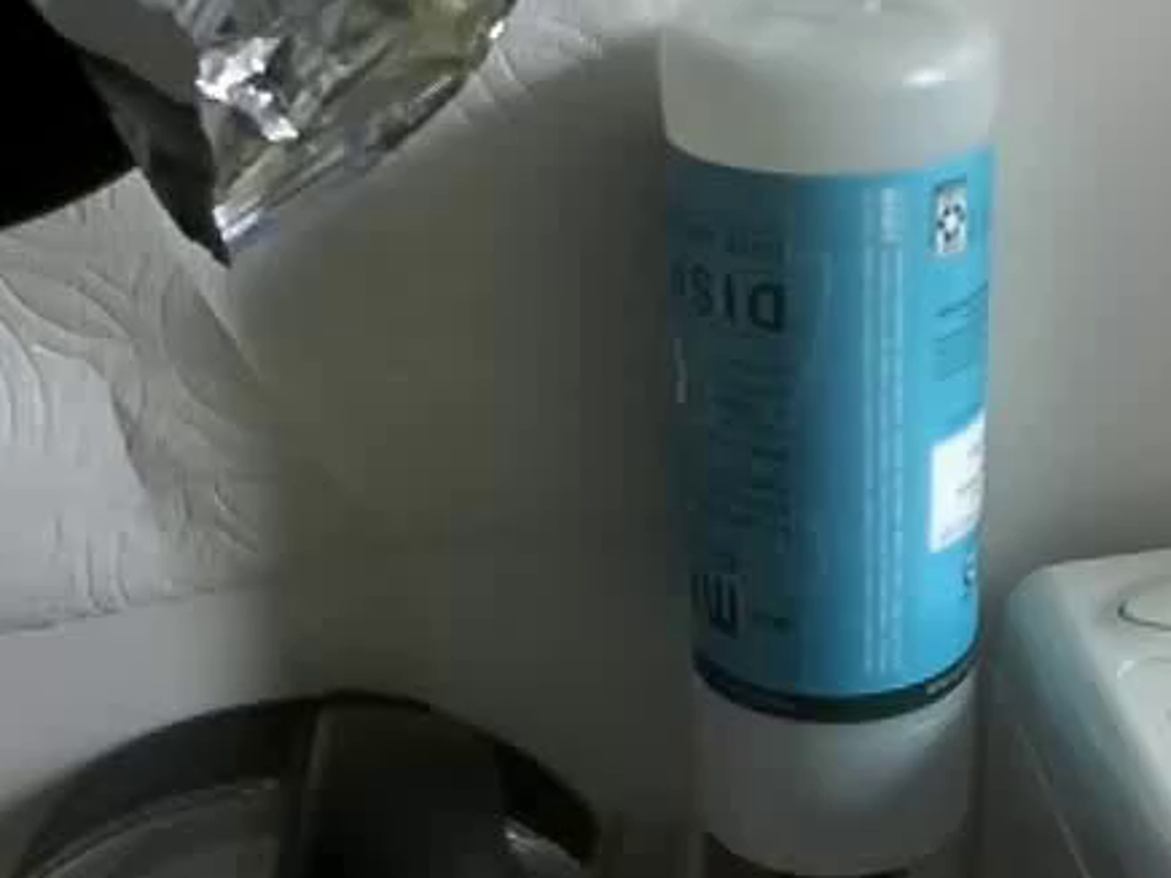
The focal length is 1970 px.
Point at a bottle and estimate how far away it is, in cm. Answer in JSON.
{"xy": [820, 79], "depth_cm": 34.2}
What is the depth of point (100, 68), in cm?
25.9
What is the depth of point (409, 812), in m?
0.371
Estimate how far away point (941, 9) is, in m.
0.366
